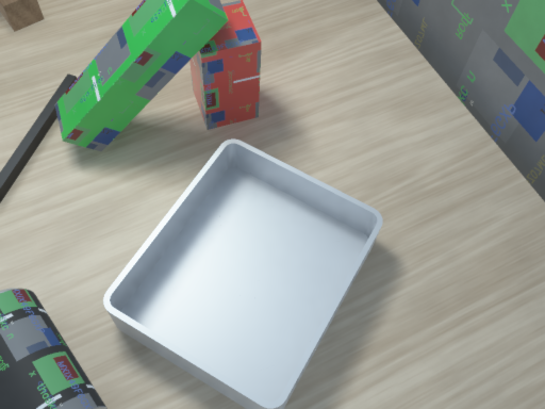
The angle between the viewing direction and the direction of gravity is 30°.
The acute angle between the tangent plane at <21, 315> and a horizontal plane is 36°.
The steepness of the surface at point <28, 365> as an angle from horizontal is 11°.
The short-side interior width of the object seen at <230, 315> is 6.1 in.
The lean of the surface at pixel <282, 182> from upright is 0°.
